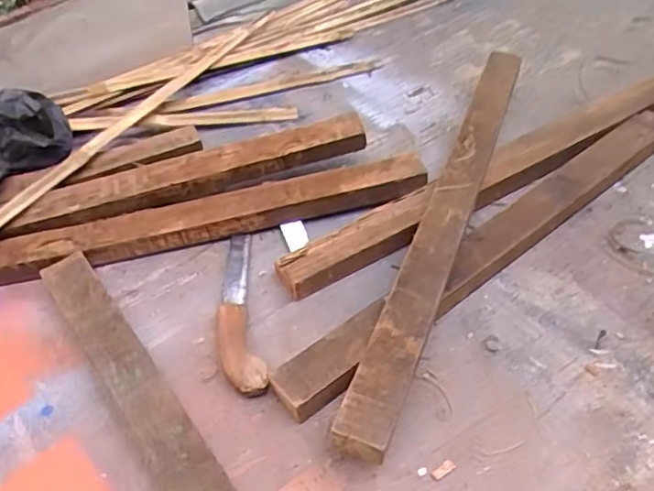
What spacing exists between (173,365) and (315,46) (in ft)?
2.613

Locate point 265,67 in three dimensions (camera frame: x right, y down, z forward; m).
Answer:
(-0.127, -0.367, 1.208)

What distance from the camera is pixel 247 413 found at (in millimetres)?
682

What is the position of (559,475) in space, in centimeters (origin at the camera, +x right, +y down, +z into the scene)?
(24.4, 24.2, 61.5)

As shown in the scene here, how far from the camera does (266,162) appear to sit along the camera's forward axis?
90.2cm

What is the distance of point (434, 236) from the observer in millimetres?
759

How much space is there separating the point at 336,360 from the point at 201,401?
168 millimetres

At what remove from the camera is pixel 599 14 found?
1.262 meters

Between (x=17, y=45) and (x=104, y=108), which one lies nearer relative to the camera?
(x=17, y=45)

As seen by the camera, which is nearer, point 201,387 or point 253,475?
point 253,475

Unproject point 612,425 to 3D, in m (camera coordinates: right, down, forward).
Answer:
(0.316, 0.200, 0.649)

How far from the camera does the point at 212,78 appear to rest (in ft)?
3.777

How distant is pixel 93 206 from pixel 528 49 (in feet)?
2.935

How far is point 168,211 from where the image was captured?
0.859 metres

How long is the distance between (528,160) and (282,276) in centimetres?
42.7

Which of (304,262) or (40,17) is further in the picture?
(40,17)

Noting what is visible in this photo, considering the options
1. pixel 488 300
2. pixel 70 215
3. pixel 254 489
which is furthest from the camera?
pixel 70 215

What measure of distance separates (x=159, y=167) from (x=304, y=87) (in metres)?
0.375

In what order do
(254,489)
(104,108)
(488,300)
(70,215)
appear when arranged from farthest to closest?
1. (104,108)
2. (70,215)
3. (488,300)
4. (254,489)

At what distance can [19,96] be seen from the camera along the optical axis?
0.879m

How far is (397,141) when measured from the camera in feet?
3.344

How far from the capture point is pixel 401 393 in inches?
23.98

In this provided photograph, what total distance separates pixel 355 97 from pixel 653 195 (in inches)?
21.13
